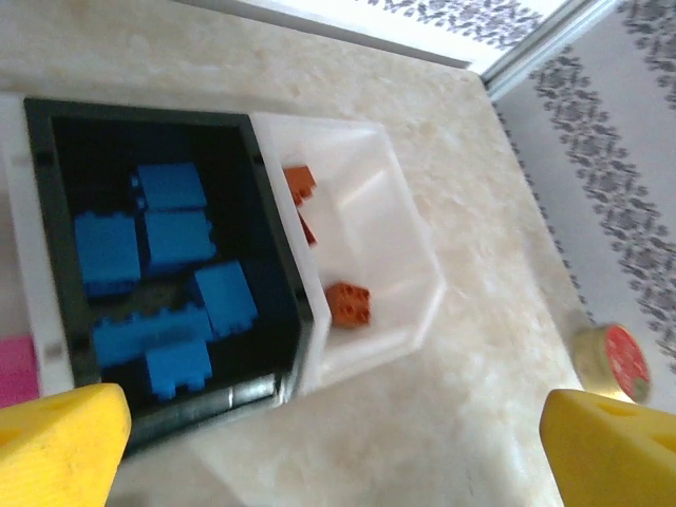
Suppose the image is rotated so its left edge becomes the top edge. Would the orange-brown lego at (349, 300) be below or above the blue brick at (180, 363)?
below
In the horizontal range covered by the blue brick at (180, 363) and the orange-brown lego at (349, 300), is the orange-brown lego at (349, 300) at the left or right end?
right
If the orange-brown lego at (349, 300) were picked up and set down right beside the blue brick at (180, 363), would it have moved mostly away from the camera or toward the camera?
toward the camera
